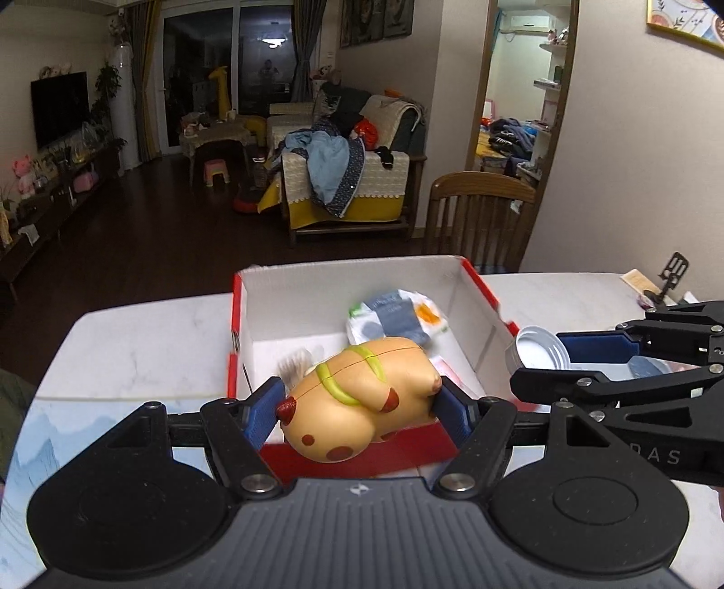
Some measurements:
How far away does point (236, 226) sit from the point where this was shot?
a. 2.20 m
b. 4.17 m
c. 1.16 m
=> a
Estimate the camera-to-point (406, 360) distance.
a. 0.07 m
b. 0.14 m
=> b
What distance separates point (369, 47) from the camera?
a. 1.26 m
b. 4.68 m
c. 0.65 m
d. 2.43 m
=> d
